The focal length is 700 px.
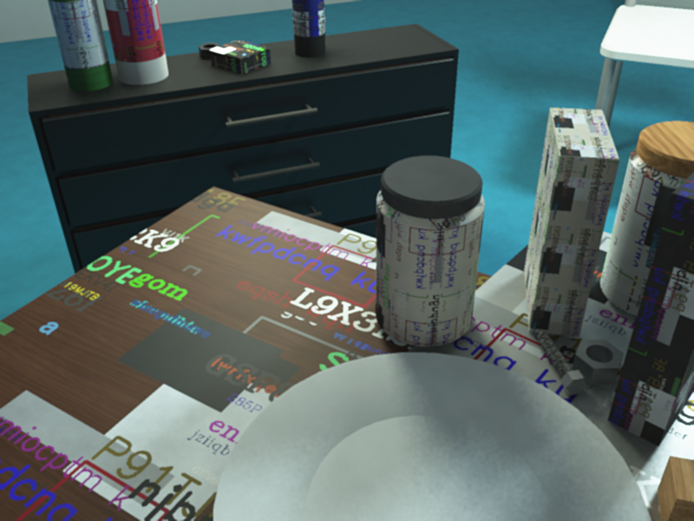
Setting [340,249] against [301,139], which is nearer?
[340,249]

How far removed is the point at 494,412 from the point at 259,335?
0.20 meters

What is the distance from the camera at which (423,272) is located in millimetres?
522

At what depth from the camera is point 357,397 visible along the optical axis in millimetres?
511

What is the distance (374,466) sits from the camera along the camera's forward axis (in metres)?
0.47

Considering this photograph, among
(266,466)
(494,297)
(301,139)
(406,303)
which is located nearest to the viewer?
(266,466)

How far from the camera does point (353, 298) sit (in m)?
0.62

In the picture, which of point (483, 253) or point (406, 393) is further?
point (483, 253)

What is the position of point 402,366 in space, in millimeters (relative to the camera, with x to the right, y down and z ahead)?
(42, 80, 534)

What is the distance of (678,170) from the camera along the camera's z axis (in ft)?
1.69

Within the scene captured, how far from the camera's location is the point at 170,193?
1.30 meters

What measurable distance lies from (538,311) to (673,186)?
0.454ft

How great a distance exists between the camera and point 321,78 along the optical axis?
1.29 m

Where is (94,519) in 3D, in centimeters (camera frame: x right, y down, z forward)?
(-15.8, 16.3, 44.2)

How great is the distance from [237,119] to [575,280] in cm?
86.1

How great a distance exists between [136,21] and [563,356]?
3.125 feet

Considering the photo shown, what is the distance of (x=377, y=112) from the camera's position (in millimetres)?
1372
